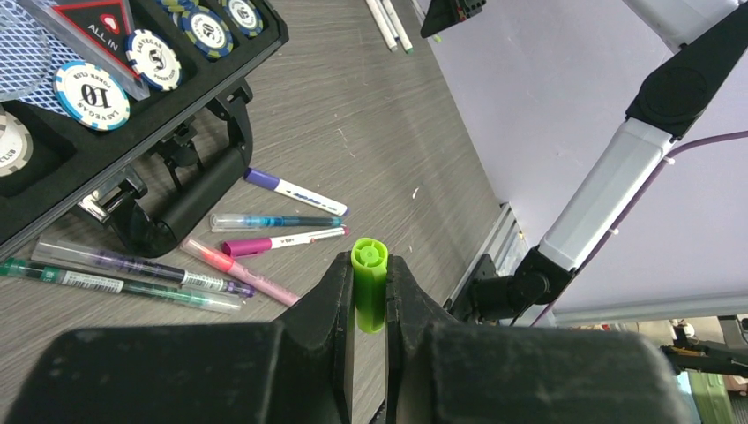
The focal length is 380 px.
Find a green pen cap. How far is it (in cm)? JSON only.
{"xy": [370, 253], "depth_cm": 12.7}
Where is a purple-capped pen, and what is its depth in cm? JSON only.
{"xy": [260, 178], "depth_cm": 33.9}
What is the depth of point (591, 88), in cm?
66.5
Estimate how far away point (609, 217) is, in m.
0.460
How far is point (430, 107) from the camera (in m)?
0.661
